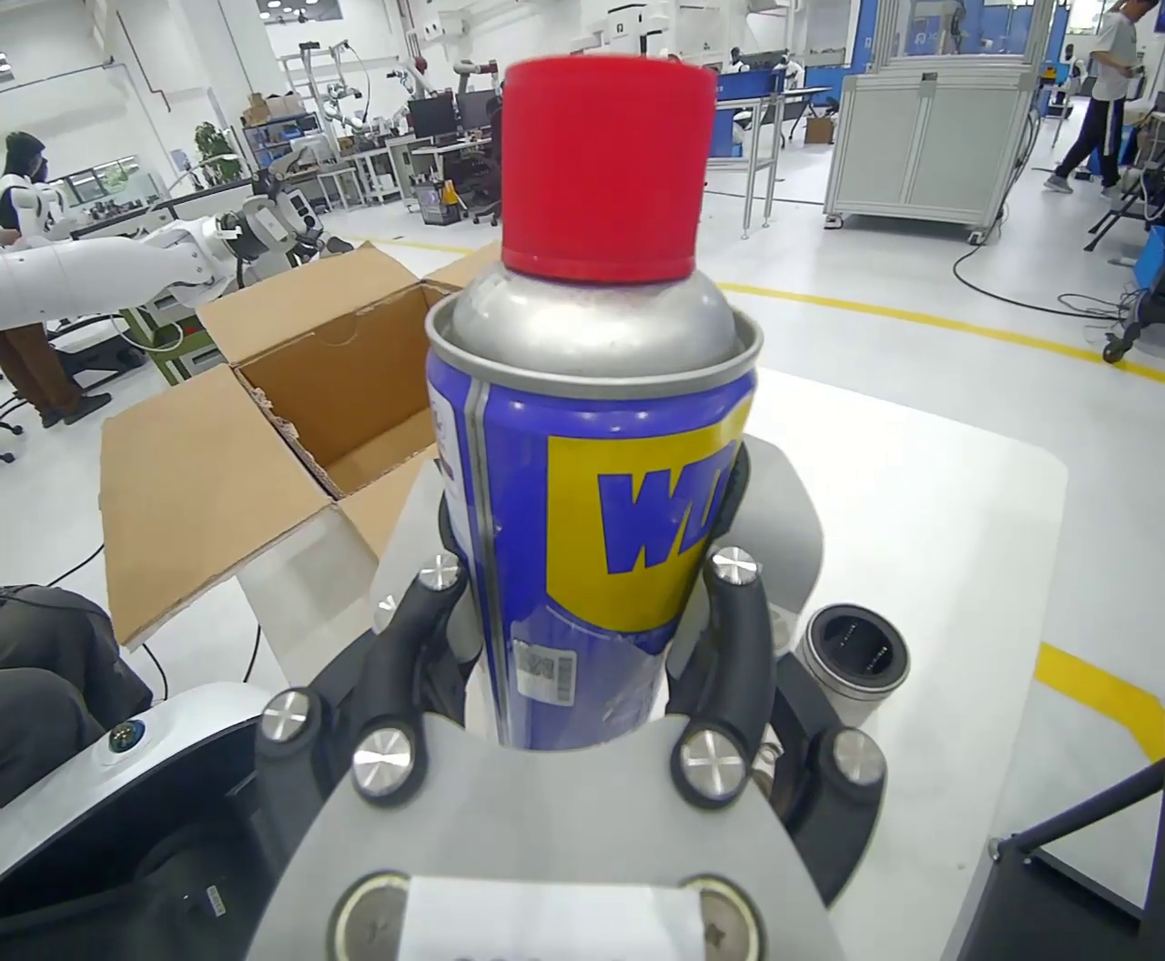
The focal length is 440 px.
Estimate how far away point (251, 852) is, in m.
0.533
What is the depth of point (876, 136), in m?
2.464
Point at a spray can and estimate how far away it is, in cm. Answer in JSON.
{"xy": [592, 379], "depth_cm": 6.4}
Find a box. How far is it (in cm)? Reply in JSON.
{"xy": [277, 469], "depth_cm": 27.2}
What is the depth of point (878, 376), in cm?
155.6
